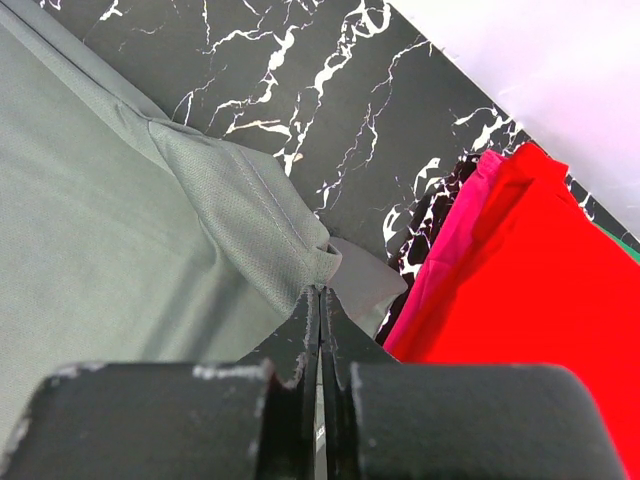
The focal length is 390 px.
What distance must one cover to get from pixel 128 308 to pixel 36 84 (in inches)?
5.45

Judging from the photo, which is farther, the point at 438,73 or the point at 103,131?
the point at 438,73

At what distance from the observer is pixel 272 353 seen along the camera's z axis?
8.5 cm

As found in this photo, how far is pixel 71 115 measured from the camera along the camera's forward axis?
22.6cm

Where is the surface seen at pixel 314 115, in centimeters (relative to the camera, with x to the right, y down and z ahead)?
(-0.7, -9.0, 27.2)

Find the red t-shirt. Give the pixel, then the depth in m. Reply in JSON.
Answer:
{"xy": [521, 270], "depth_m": 0.248}

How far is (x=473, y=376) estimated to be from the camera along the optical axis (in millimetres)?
33

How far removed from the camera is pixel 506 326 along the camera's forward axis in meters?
0.247

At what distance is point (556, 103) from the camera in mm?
286

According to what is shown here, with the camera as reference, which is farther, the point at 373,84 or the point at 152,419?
the point at 373,84

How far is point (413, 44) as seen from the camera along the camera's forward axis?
0.293m

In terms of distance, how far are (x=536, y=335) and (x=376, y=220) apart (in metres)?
0.131

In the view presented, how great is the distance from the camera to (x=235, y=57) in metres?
0.254

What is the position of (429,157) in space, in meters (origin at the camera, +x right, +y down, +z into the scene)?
(0.081, -0.067, 0.302)

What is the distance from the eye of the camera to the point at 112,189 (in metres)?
0.235

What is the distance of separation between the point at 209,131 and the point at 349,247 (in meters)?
0.122

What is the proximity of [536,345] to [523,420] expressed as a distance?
0.257 metres

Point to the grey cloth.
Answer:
[249, 215]

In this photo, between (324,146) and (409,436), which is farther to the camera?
(324,146)
